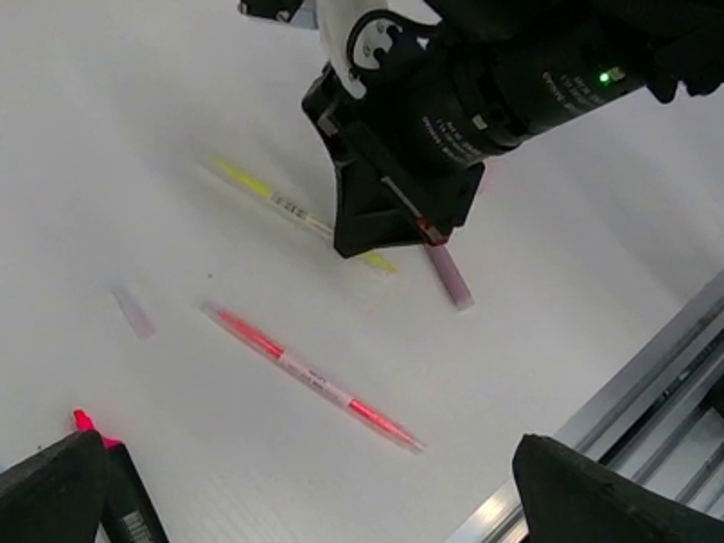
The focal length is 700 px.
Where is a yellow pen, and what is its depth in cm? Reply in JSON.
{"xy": [229, 171], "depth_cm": 45.0}
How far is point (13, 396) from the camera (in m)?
0.365
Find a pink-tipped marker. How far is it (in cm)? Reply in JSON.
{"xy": [450, 274], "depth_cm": 46.1}
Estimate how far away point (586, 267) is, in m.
0.507
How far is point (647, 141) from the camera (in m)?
0.572
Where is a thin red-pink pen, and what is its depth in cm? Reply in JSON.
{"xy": [261, 342], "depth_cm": 41.2}
